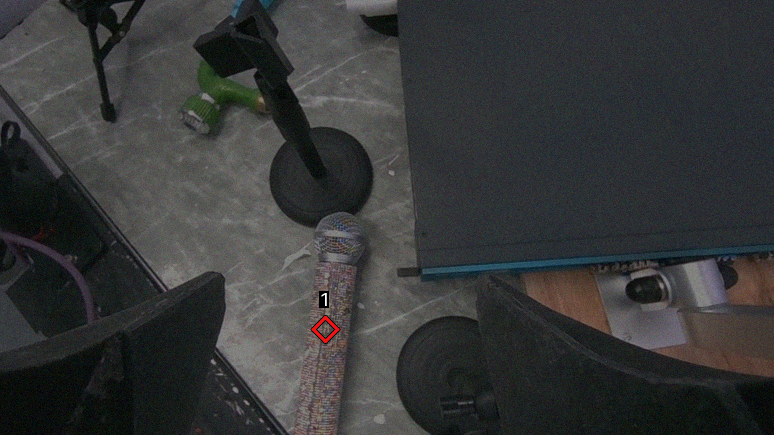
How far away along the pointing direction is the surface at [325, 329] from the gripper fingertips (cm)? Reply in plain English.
Ignoring sideways offset, the surface at [325, 329] is ahead of the fingertips along the gripper's axis by 9.6 centimetres.

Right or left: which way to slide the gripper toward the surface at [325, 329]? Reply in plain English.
Aligning the TCP with the surface at [325, 329] requires a shift to the left.

